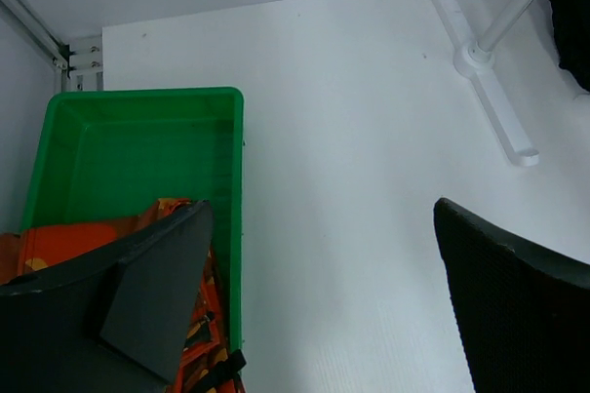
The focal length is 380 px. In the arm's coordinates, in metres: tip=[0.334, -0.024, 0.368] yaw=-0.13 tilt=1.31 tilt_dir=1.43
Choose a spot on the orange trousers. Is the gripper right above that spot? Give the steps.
Orange trousers: at (78, 237)
Going straight down, the gripper lands at: (310, 295)
Gap right in the picture ≈ -0.256 m
Gap up in the picture ≈ 0.051 m
Picture right, in the arm's axes = (cos(yaw), sin(yaw)) = (cos(-0.13), sin(-0.13)) = (0.992, -0.130)
Picture up, in the arm's axes = (-sin(yaw), cos(yaw)) = (0.130, 0.992)
Move = gap right × picture right + gap up × picture up = -0.256 × (0.992, -0.130) + 0.051 × (0.130, 0.992) = (-0.247, 0.084) m
Target = tip + move = (0.334, -0.024) + (-0.247, 0.084) = (0.087, 0.060) m
Length of the move = √((-0.247)² + 0.084²) = 0.261 m
Lined up (within 0.02 m)? 0.261 ≥ 0.02, so no
